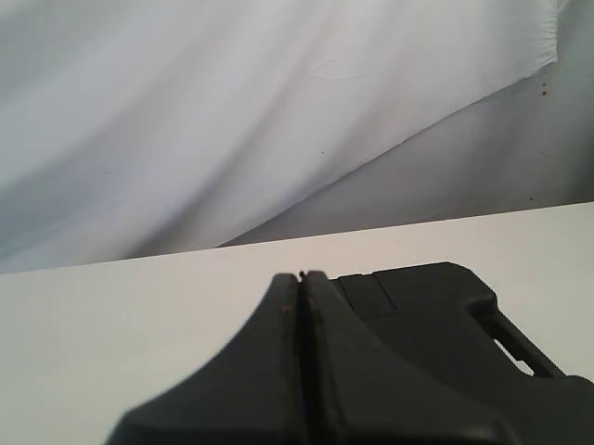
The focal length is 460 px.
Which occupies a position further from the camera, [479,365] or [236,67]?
[236,67]

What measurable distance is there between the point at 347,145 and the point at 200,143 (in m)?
0.31

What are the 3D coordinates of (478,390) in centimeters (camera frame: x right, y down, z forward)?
(12.4, 12.8, 31.4)

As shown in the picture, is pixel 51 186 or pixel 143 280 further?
pixel 51 186

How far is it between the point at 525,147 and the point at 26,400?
3.406 ft

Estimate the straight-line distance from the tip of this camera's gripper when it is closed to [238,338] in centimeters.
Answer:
4.1

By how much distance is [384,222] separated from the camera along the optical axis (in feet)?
3.47

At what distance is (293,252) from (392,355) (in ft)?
1.96

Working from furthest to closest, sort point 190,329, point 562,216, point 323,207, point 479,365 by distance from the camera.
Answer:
point 323,207 → point 562,216 → point 190,329 → point 479,365

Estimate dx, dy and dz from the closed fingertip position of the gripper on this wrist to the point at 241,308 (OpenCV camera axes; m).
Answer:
(-0.066, 0.096, 0.428)

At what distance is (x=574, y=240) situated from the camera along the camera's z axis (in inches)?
25.17

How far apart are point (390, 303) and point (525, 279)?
22.5 cm

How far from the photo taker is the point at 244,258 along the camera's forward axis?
671 mm

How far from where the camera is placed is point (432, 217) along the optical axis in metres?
1.08

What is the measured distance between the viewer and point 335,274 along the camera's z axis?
0.60 metres

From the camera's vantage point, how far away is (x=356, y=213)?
1.04 meters

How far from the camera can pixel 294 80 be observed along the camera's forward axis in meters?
0.89

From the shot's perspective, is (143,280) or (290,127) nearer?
(143,280)

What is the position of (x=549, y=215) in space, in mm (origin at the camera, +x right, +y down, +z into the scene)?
(401, 21, 727)

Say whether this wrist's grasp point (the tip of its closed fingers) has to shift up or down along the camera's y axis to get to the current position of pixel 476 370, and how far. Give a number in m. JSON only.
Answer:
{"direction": "down", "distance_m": 0.089}

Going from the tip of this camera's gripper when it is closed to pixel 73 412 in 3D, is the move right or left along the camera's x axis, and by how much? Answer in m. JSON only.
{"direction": "left", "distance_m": 0.201}

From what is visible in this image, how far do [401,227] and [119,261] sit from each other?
1.448ft

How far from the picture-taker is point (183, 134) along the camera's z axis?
2.889ft

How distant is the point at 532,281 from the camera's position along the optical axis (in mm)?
551

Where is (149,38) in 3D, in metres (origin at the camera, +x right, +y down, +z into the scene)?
(-0.255, -0.287, 0.806)

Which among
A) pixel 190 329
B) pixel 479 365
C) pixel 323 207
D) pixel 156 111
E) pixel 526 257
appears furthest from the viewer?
pixel 323 207

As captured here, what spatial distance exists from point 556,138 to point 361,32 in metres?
0.53
